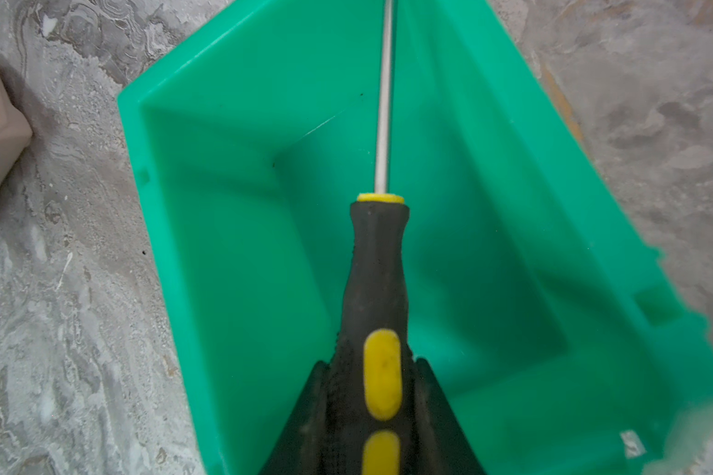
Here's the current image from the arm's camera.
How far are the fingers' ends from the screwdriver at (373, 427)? roughly 28 mm
